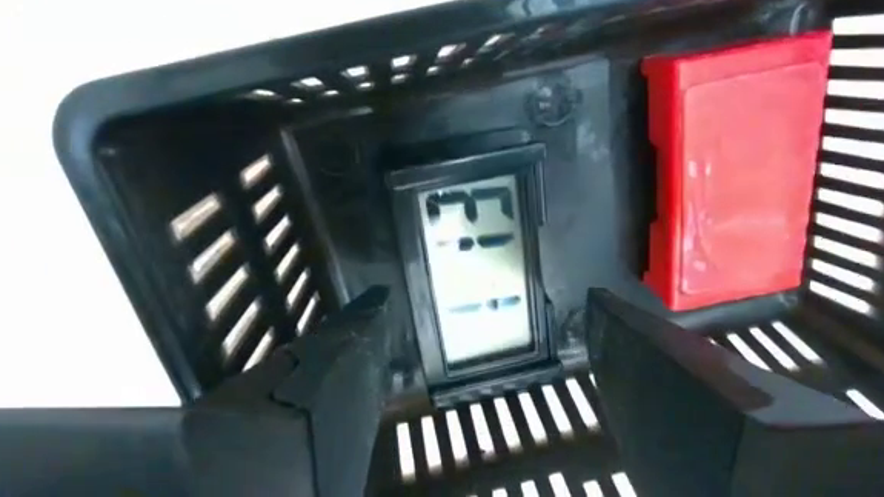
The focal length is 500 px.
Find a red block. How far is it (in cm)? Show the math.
Pixel: (726, 174)
Edge pixels: (655, 171), (817, 169)
Apparent span = √((817 − 655)² + (171 − 169)²) = 162 px
Actual span ≈ 3.5 cm
Distance from the camera = focal length × actual span ÷ apparent span = 500 × 3.5 ÷ 162 = 10.8 cm
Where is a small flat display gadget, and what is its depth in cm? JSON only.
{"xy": [478, 276], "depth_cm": 12.0}
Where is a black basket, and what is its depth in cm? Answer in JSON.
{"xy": [180, 220], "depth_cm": 7.3}
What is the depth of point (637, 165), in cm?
12.4
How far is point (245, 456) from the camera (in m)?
0.044
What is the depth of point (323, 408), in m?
0.064
